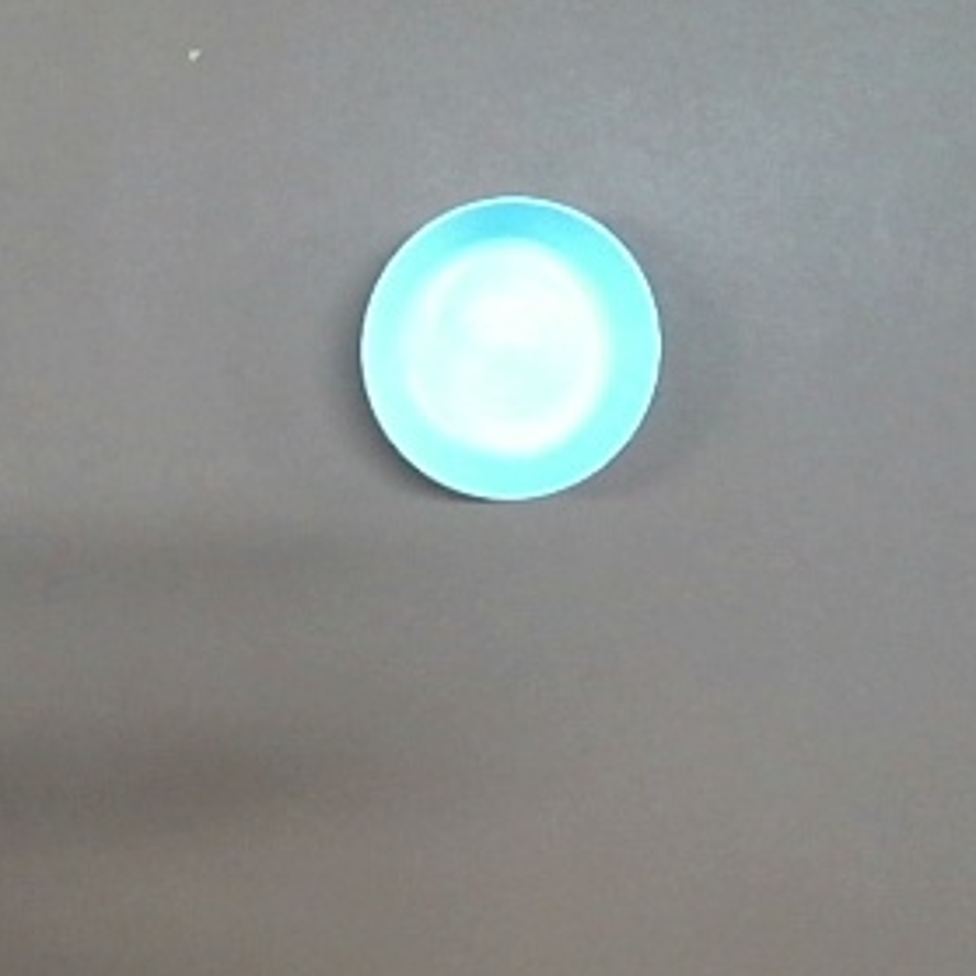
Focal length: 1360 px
camera-to-blue bowl at (512, 344) distance (m): 0.578
the blue bowl at (512, 344) physical width (m): 0.123
